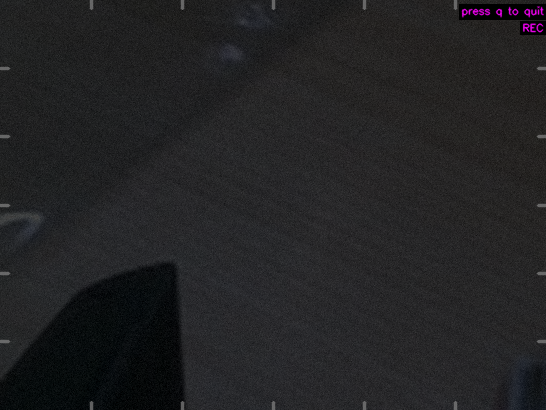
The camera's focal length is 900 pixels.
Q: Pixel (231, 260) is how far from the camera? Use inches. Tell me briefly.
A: Roughly 7.2 inches.
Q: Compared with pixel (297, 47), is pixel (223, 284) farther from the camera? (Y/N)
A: N.
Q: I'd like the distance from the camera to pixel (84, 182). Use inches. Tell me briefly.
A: I'd say 7.7 inches.
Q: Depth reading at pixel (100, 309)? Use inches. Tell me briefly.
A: I'd say 3.3 inches.
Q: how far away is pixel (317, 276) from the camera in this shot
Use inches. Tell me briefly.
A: 7.0 inches.
